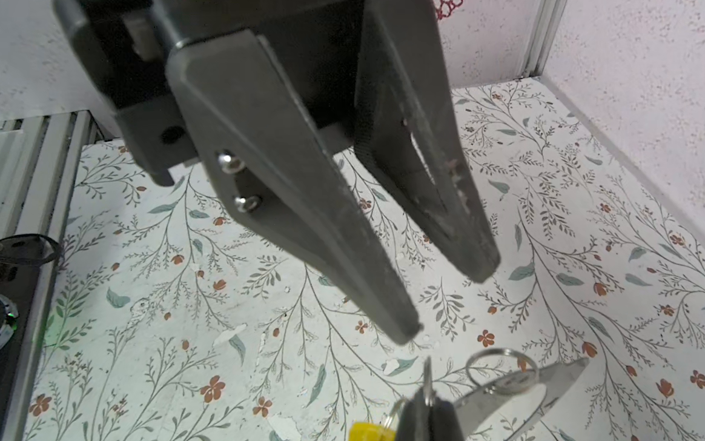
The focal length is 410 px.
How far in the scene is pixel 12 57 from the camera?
57.0cm

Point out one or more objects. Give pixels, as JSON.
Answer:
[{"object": "keyring", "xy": [503, 372]}]

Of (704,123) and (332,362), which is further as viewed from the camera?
(704,123)

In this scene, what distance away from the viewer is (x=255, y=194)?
0.13 meters

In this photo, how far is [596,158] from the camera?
55.1cm

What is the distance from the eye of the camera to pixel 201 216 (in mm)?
509

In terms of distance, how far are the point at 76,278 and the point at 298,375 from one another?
0.24 m

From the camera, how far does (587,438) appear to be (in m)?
0.33

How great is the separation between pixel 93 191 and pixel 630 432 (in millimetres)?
612

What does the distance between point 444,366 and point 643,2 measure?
1.777 ft

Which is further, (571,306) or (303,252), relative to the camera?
(571,306)

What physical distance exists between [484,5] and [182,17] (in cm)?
67.4

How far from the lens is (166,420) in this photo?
14.75 inches

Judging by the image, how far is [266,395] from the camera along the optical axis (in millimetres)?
380

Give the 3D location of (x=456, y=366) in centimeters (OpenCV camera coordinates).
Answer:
(10.1, 12.8, 38.1)

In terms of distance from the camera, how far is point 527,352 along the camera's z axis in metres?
0.38

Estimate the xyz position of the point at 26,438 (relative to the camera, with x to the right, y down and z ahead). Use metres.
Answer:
(-0.241, 0.154, 0.377)

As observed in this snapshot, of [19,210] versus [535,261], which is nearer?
[535,261]
